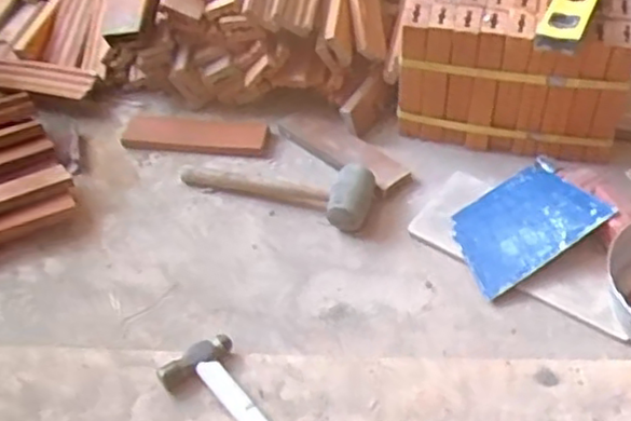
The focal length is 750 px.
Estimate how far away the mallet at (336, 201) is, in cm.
112.9
